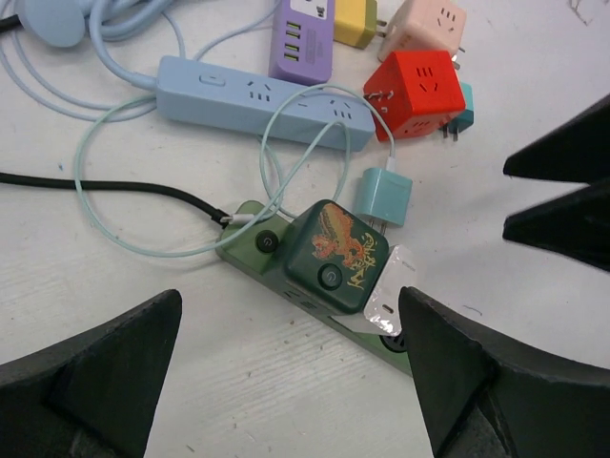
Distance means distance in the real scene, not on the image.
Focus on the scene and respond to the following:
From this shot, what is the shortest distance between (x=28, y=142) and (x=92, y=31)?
3.53 inches

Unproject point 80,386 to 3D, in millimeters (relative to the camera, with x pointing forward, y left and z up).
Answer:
(81, 51, -34)

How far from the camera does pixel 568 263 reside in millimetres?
408

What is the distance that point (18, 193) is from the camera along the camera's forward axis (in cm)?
24.9

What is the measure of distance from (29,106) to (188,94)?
114 millimetres

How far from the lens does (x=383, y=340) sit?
0.28m

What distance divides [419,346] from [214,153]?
235mm

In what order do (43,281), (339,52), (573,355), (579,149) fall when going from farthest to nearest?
(573,355) > (339,52) > (43,281) > (579,149)

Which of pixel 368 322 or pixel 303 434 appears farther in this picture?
pixel 303 434

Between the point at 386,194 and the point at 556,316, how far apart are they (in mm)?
241

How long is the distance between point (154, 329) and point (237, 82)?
8.53 inches

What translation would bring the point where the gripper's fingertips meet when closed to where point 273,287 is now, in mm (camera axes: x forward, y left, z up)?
(125, 20, -16)

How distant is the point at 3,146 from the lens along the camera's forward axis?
25.2cm

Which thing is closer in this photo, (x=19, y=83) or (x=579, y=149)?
(x=579, y=149)

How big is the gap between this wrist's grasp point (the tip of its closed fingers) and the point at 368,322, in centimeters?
9.8

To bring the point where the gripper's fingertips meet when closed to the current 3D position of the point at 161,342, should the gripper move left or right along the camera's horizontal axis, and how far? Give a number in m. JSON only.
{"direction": "left", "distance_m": 0.043}

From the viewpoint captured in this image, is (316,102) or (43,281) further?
(316,102)

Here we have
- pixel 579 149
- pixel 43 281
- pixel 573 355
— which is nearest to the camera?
pixel 579 149

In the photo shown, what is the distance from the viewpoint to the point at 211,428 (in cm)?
26.1

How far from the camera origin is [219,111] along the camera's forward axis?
0.27 meters

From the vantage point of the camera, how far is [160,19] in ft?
1.00

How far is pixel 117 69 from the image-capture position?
0.26 metres

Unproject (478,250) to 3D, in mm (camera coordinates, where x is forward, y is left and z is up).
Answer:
(370, -168, -18)

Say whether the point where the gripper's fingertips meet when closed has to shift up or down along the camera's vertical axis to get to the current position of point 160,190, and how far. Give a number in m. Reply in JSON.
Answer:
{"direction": "up", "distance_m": 0.055}

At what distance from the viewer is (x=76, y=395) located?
8.0cm

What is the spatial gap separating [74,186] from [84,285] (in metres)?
0.07

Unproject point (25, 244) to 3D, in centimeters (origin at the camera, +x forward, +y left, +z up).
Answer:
(24.5, 19.1, -0.8)
